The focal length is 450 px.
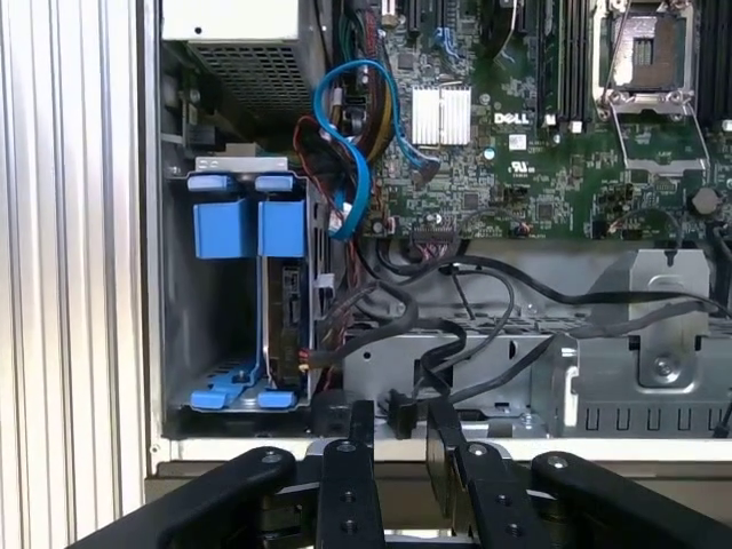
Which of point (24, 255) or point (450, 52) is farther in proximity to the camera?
point (24, 255)

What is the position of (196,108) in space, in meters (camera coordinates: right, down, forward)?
(-0.089, -0.090, 0.234)

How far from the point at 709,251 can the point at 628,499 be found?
0.341 metres

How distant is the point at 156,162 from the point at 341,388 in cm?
16.0

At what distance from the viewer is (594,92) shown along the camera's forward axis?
0.341 metres

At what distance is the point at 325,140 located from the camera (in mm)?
271

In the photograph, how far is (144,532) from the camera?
0.264 feet

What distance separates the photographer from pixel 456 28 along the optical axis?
13.39 inches

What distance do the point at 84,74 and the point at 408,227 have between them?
29.3cm

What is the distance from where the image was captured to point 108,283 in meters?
0.377

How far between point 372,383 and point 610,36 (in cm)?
31.4

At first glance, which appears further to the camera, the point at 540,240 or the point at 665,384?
the point at 540,240

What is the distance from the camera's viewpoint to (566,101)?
33.2cm

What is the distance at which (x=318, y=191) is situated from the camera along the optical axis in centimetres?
25.0

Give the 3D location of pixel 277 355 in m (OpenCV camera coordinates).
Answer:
(-0.044, 0.037, 0.223)

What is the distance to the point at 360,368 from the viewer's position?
275mm

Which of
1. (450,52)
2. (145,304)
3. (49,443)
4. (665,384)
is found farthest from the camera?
(49,443)

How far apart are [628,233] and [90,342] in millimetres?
447

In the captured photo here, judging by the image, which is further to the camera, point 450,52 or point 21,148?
point 21,148

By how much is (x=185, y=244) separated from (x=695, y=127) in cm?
37.6

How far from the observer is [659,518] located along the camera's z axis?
0.085 m

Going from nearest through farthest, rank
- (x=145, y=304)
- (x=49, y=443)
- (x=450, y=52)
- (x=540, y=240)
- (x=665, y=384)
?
(x=145, y=304), (x=665, y=384), (x=450, y=52), (x=540, y=240), (x=49, y=443)

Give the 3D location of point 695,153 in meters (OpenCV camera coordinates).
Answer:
(0.254, -0.098, 0.345)
